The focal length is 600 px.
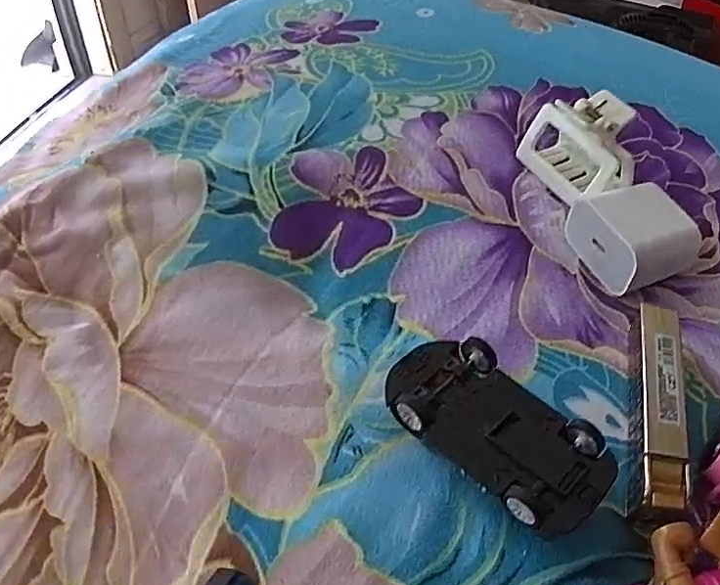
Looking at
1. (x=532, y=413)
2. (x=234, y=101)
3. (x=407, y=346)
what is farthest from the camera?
(x=234, y=101)

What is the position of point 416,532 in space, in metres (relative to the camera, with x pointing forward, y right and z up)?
(0.167, 0.015, -0.071)

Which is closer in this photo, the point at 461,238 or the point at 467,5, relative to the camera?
the point at 461,238

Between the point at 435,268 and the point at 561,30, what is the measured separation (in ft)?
0.833

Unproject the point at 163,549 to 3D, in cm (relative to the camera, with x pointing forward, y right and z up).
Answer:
(17.3, -6.6, -7.8)

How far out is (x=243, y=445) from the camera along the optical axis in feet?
0.632

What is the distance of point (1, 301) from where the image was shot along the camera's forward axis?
0.241 metres

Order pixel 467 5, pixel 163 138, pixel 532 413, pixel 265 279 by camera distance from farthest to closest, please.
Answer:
1. pixel 467 5
2. pixel 163 138
3. pixel 265 279
4. pixel 532 413

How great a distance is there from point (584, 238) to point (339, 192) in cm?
10.8

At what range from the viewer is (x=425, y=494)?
0.176m

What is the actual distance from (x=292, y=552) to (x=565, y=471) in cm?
8.4

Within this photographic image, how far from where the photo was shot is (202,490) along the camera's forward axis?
18.4 cm

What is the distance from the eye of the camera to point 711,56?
1175 millimetres

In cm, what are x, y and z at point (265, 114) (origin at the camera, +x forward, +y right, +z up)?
(32.1, -5.4, 9.8)

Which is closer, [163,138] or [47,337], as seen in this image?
[47,337]

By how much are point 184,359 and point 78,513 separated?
0.224 ft

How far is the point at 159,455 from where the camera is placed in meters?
0.193

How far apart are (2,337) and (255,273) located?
11.8 centimetres

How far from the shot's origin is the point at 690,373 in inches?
7.84

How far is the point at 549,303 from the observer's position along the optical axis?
22.4cm

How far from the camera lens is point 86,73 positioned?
4.651 feet

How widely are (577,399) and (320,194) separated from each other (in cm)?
14.3

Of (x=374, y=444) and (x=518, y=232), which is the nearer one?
(x=374, y=444)
